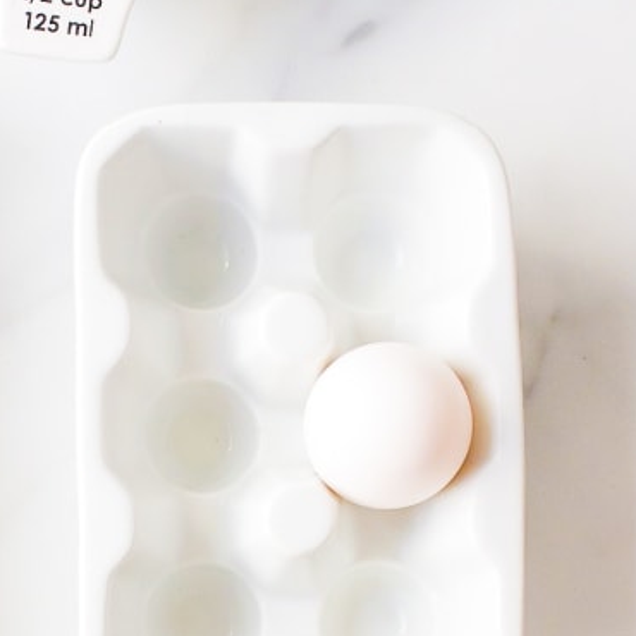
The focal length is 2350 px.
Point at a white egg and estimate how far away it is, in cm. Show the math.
Position in the image: (387, 425)
Edges: (313, 468), (461, 380)
Size in pixels = √((461 − 313)² + (468 − 380)²) = 172 px
Actual size ≈ 4.2 cm
Depth = focal length × actual size / size in pixels = 2350 × 4.2 / 172 = 57.4 cm
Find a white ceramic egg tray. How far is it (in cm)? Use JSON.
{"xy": [231, 451], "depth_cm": 61.6}
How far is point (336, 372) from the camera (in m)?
0.58
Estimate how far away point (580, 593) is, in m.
0.64
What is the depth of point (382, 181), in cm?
60.5
